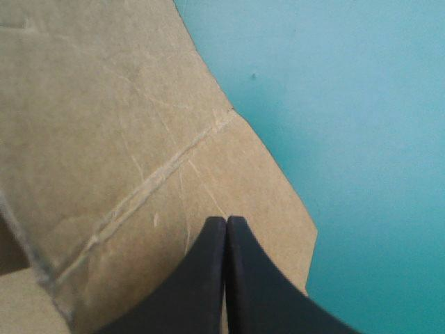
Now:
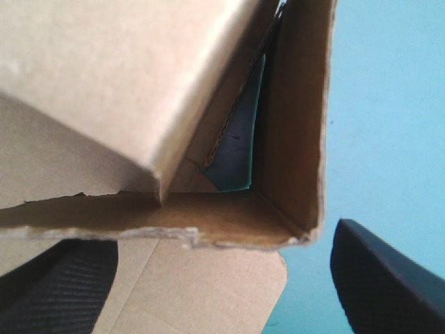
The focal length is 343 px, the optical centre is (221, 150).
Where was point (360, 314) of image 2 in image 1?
on the gripper
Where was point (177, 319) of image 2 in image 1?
hidden
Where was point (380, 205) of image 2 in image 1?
[339, 146]
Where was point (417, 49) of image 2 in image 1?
out of view
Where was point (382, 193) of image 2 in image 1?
[336, 132]
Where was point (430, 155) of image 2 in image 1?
[380, 70]
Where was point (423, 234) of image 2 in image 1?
[397, 160]
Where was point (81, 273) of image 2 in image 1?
on the gripper
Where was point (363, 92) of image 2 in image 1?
[279, 27]
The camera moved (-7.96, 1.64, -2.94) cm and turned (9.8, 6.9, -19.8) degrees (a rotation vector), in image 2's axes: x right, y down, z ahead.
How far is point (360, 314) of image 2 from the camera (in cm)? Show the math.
Match in image 1: it moves with the camera, so can't triangulate
Estimated depth: about 10.1 cm
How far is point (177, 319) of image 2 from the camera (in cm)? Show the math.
Match in image 1: hidden, so can't triangulate
Estimated depth: about 25.5 cm
